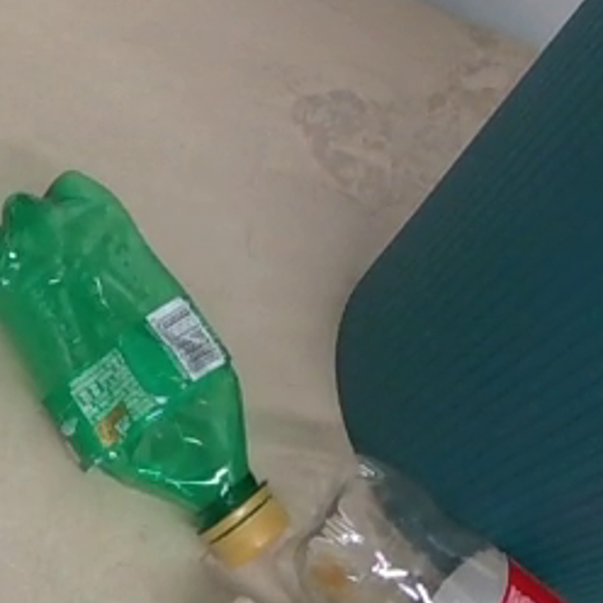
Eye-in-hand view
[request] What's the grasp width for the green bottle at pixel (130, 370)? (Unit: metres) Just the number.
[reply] 0.065
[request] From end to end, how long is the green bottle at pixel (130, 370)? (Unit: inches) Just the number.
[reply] 6.2
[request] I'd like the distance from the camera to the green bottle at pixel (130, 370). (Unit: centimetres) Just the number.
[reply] 35.1
